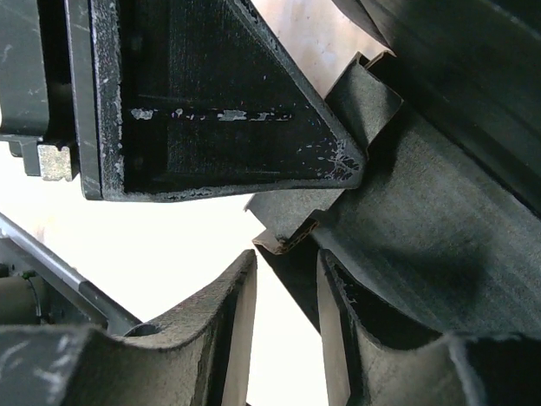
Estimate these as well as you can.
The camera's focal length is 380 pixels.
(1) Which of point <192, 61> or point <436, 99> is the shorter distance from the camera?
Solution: point <192, 61>
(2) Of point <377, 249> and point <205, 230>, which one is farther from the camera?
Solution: That would be point <205, 230>.
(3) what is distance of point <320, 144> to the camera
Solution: I'd say 12.2 cm.
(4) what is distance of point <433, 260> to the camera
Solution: 14.2 cm.
